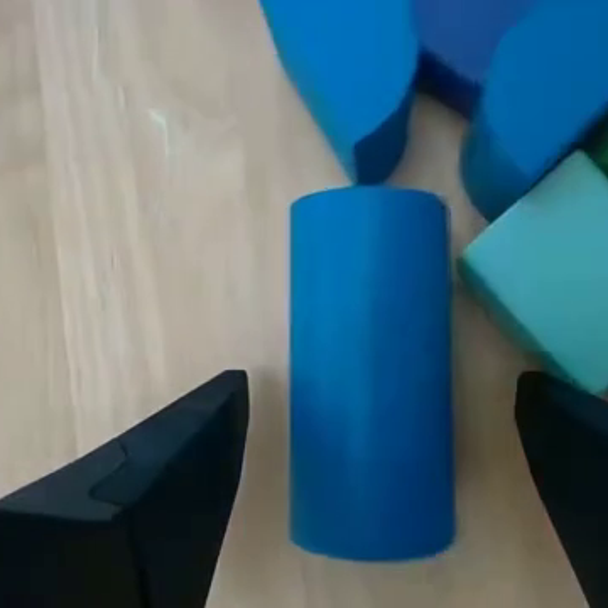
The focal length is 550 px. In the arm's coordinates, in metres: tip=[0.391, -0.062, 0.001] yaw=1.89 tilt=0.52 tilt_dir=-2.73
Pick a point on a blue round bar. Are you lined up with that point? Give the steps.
Blue round bar: at (369, 389)
Where the gripper would land: (382, 404)
Gap right in the picture ≈ -0.003 m
Gap up in the picture ≈ 0.002 m
Picture right, in the arm's axes = (cos(yaw), sin(yaw)) = (cos(1.89), sin(1.89)) = (-0.314, 0.949)
Picture up, in the arm's axes = (-sin(yaw), cos(yaw)) = (-0.949, -0.314)
Move = gap right · picture right + gap up · picture up = -0.003 · (-0.314, 0.949) + 0.002 · (-0.949, -0.314) = (-0.001, -0.003) m
Goal = tip + move = (0.391, -0.062) + (-0.001, -0.003) = (0.390, -0.065) m
Length of the move = √((-0.001)² + (-0.003)²) = 0.003 m
Lined up (within 0.02 m)? 0.003 < 0.02, so yes
